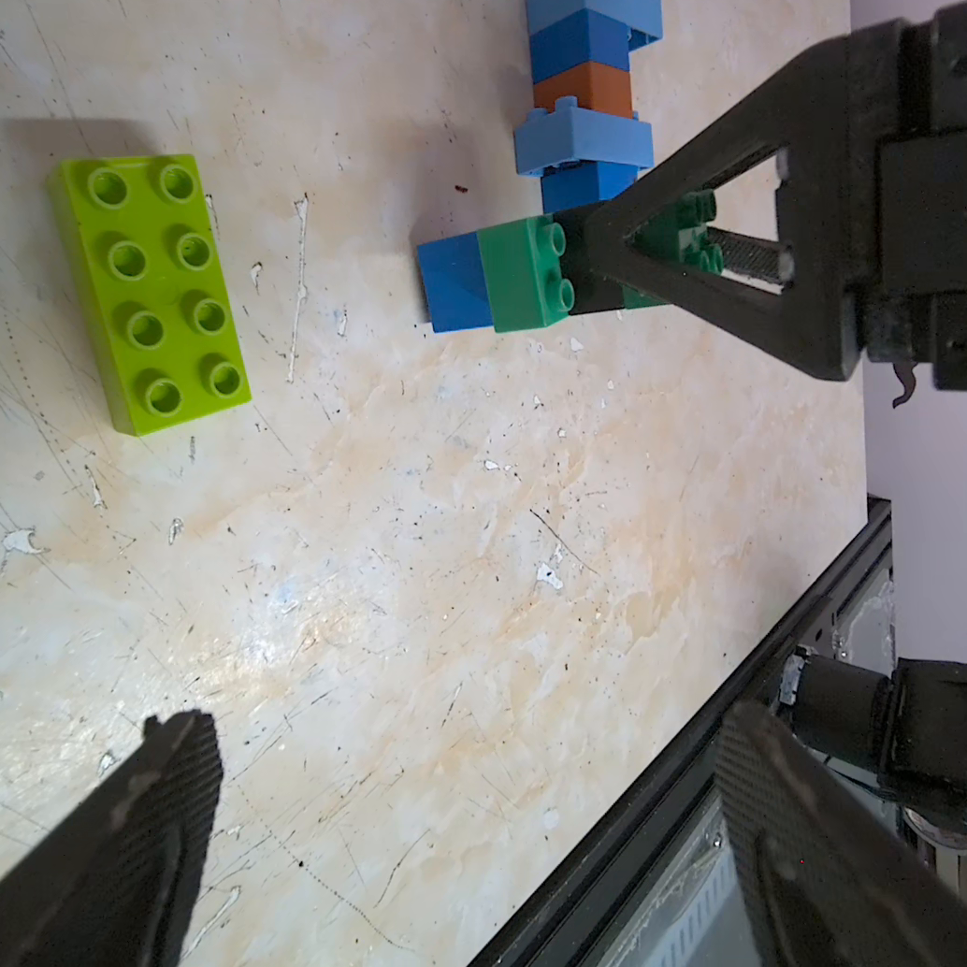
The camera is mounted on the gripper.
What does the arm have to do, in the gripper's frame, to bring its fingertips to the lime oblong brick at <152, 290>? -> It's 7.7cm left, 3.9cm up and 8.9cm forward in the gripper's frame.
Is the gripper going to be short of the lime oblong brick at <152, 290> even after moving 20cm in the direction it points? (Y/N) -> N
